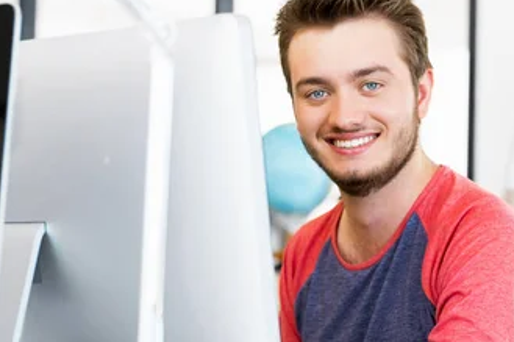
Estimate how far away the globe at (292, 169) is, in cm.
419.5
